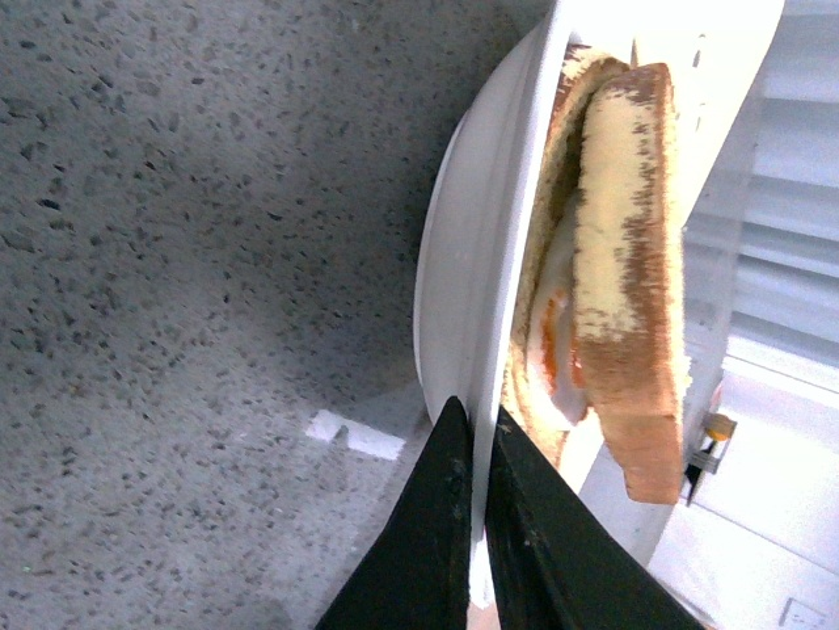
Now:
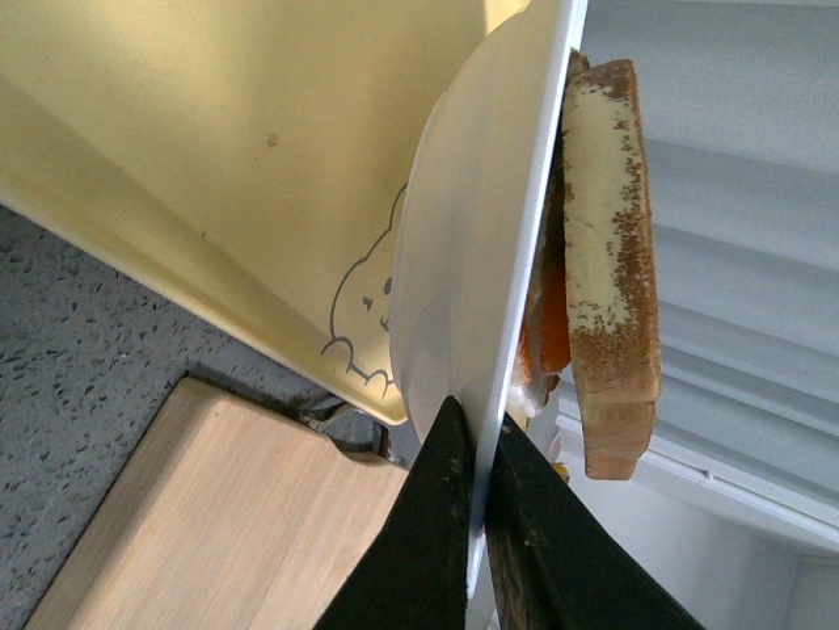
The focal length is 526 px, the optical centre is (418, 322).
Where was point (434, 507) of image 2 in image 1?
on the gripper
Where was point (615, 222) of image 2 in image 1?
moved
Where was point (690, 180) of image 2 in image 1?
out of view
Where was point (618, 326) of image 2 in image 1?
moved
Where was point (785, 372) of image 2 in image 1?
out of view
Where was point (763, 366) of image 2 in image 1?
out of view
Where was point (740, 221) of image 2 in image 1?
out of view
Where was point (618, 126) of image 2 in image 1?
moved
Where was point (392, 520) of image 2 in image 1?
on the gripper
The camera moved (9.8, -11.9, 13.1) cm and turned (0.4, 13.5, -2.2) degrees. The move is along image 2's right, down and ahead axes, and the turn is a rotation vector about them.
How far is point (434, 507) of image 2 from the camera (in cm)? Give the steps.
In image 1: it moves with the camera, so can't triangulate
Estimated depth: about 7.0 cm
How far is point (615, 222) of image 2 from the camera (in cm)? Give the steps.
In image 1: it moved, so can't triangulate
Estimated depth: about 9.9 cm
